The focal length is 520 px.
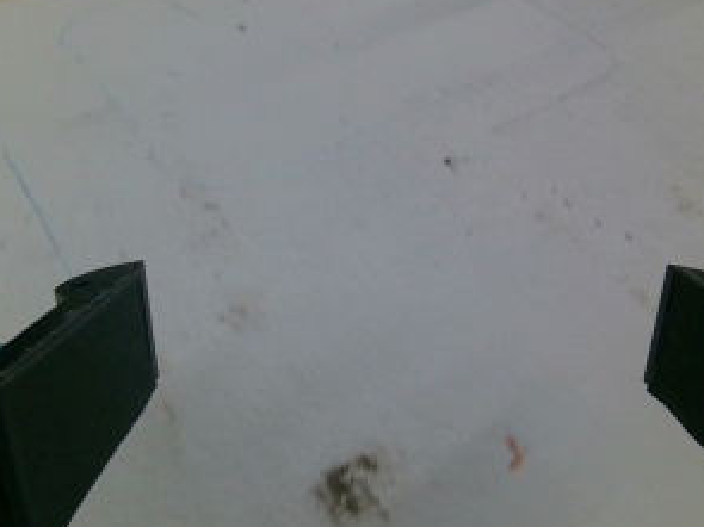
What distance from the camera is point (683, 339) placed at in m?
0.089

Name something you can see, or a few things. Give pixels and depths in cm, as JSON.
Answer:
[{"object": "bare sheet", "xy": [380, 149], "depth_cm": 25.2}]

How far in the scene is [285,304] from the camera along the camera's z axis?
195mm

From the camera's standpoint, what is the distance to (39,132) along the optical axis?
23.7cm

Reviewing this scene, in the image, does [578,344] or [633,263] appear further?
[633,263]

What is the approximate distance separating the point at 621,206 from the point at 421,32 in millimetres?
164

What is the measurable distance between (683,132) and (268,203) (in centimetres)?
23.3

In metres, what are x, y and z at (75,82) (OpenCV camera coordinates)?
(-0.141, -0.093, 0.261)

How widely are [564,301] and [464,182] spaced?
7.2 centimetres

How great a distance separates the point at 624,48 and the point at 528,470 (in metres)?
0.291

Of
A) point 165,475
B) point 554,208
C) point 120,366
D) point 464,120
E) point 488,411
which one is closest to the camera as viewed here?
point 120,366

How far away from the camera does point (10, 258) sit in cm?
19.5

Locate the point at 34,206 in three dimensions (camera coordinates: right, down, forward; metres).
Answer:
(-0.131, -0.024, 0.211)

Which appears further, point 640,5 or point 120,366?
point 640,5

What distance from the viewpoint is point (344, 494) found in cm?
15.8

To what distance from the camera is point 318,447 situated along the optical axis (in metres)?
0.165

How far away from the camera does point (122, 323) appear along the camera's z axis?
8.4 centimetres

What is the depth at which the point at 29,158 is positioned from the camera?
8.90 inches
